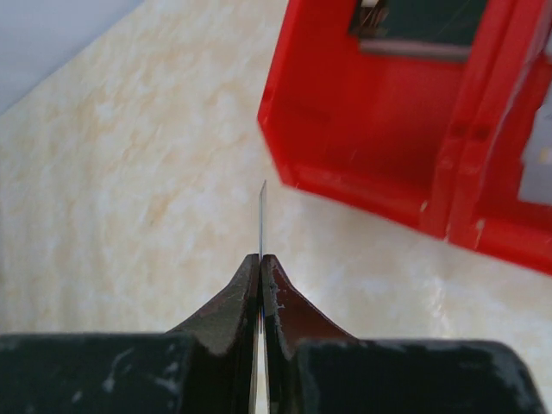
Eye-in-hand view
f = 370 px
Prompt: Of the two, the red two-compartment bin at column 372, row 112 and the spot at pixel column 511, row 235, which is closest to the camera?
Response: The spot at pixel column 511, row 235.

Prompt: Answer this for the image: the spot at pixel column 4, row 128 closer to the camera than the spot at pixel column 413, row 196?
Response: No.

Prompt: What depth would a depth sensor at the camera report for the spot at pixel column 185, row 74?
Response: 15.5 inches.

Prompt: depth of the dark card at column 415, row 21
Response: 9.4 inches.

